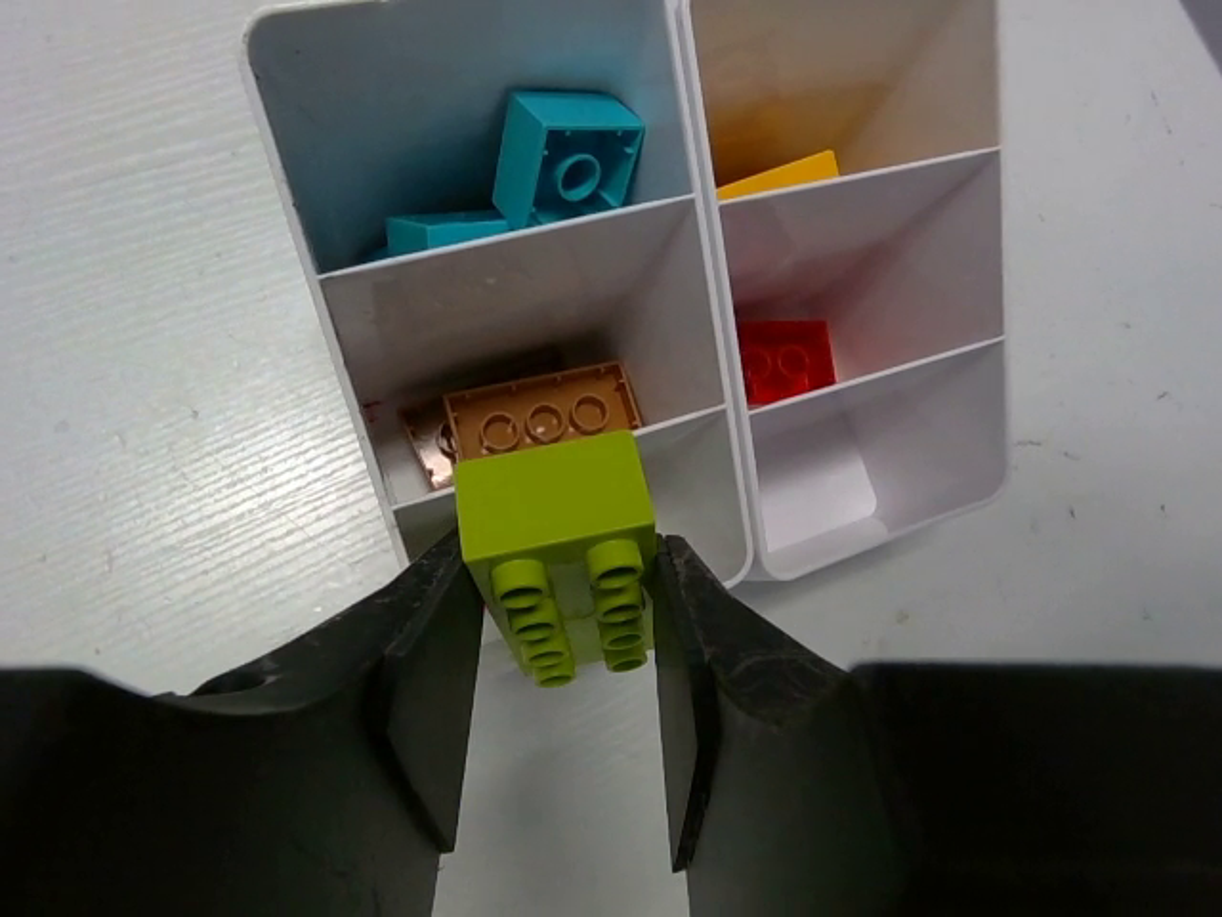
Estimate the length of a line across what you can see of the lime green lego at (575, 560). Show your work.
True size ≈ 3.1 cm
Endpoints: (476, 580), (656, 545)
Apparent size = sqrt((656 - 476)^2 + (580 - 545)^2) = 183 px
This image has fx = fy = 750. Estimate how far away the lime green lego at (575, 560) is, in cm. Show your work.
Distance = focal length * true size / apparent size = 750 * 3.1 / 183 = 12.7 cm
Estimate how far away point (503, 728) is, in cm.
26.3
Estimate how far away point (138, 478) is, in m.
0.251
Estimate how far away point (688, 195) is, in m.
0.186
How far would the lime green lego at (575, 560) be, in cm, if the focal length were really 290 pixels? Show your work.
Distance = focal length * true size / apparent size = 290 * 3.1 / 183 = 4.9 cm
